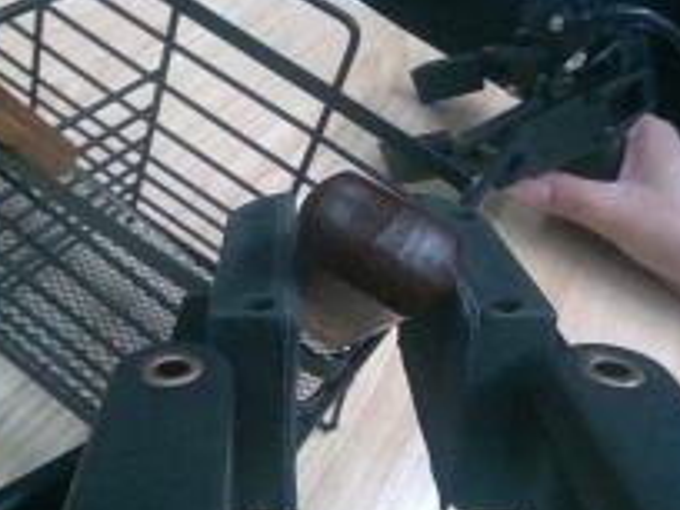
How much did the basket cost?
The photo can't tell us that.
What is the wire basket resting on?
A pale wood-grain surface
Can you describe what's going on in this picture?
A dark gripper in the foreground has a rounded, shiny brown object between its jaws, above a pale wood-grain surface. A black wire basket with a mesh bottom sits to the left. At the upper right, a hand is beside another dark mechanical gripper.
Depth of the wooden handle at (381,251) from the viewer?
0.085 metres
